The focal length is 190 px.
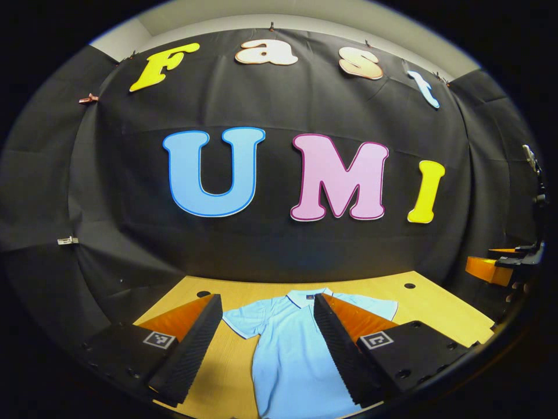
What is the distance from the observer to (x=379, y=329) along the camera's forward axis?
75mm

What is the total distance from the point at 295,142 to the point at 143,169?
53.6 centimetres

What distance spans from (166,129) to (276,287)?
0.773 metres

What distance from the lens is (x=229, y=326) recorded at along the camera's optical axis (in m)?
0.424

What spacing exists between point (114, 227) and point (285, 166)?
708 mm

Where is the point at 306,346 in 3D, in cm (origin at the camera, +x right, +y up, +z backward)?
(7.5, -39.0, -34.4)

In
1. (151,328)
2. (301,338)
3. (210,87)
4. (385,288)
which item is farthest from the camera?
(385,288)

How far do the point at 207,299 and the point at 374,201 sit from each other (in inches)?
24.82

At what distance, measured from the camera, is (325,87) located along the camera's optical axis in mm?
523

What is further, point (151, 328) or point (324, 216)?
point (324, 216)

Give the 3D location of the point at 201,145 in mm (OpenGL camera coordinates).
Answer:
(-242, 231, -520)

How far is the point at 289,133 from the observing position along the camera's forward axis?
54.6cm

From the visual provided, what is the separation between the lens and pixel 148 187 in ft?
1.749

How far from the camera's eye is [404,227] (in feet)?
2.080

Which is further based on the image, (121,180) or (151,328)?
(121,180)

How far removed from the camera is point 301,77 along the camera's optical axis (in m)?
0.504

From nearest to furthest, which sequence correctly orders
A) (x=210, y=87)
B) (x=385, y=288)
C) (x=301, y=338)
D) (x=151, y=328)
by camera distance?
(x=151, y=328), (x=301, y=338), (x=210, y=87), (x=385, y=288)

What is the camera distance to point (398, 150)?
571 mm

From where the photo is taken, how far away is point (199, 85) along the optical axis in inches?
18.46

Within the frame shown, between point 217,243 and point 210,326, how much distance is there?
54.2 centimetres

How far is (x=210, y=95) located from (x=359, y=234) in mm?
767

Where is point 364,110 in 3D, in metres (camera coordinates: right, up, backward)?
(0.318, 0.413, -0.542)

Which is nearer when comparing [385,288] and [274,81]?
[274,81]
